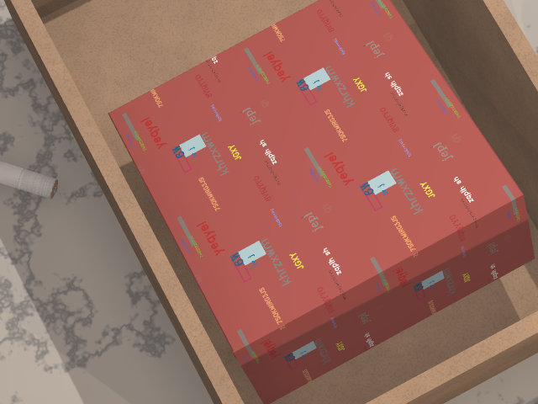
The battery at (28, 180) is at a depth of 43.9 inches.
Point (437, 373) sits 36.5 inches from the camera.
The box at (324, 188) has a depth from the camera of 39.0 inches.
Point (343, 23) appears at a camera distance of 41.2 inches.
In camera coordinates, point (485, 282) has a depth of 40.4 inches.
